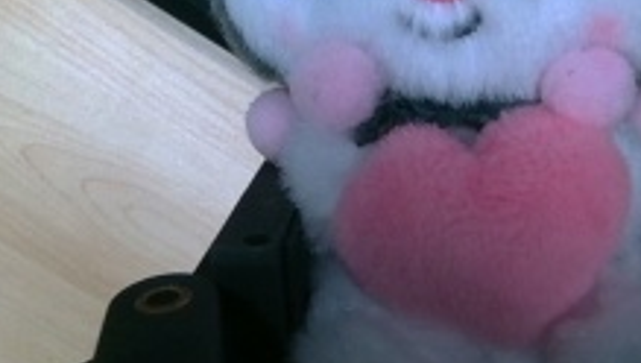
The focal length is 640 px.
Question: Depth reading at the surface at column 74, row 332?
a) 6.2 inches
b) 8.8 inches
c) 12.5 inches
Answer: c

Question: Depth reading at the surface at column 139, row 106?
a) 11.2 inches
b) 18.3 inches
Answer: a

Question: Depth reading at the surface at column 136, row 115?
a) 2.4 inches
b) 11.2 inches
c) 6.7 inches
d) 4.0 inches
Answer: b

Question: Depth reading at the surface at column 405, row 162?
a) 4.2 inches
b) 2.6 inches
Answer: b

